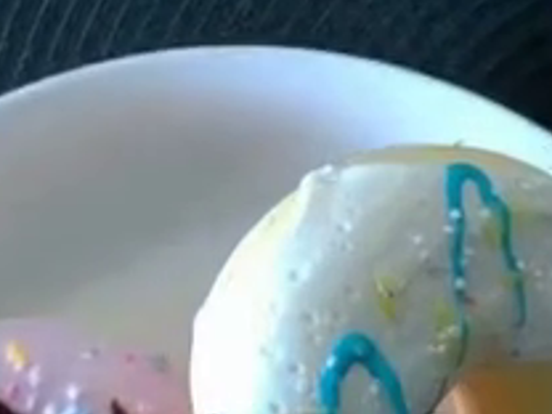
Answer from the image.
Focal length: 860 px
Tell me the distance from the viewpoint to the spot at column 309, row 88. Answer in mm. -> 152
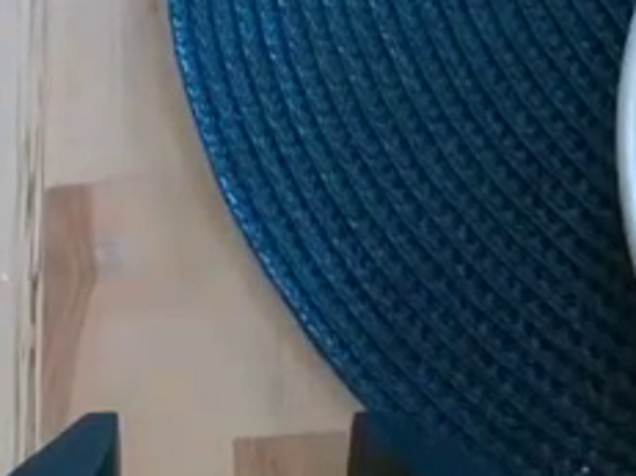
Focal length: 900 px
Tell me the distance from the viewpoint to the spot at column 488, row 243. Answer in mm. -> 196
